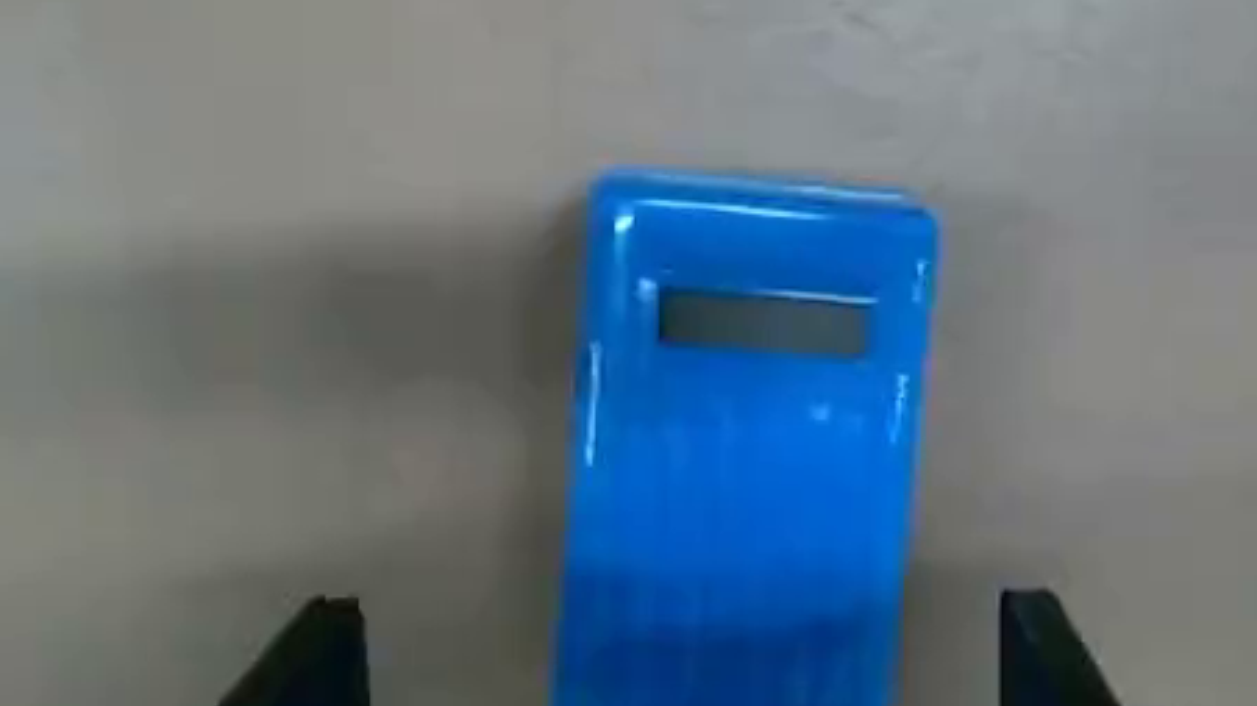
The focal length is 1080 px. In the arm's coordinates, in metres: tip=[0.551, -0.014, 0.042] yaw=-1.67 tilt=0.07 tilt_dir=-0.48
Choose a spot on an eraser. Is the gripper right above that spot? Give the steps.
Eraser: at (749, 512)
Where the gripper would land: (693, 593)
Offset right in the picture ~ 0.009 m
Offset up in the picture ~ 0.012 m
Picture right, in the arm's axes = (cos(yaw), sin(yaw)) = (cos(-1.67), sin(-1.67)) = (-0.099, -0.995)
Picture up, in the arm's axes = (-sin(yaw), cos(yaw)) = (0.995, -0.099)
Move = offset right * picture right + offset up * picture up = 0.009 * (-0.099, -0.995) + 0.012 * (0.995, -0.099) = (0.011, -0.010) m
Goal = tip + move = (0.551, -0.014) + (0.011, -0.010) = (0.562, -0.024) m
Length of the move = sqrt(0.011**2 + (-0.010)**2) = 0.015 m
Lined up (within 0.02 m)? 0.015 < 0.02, so yes
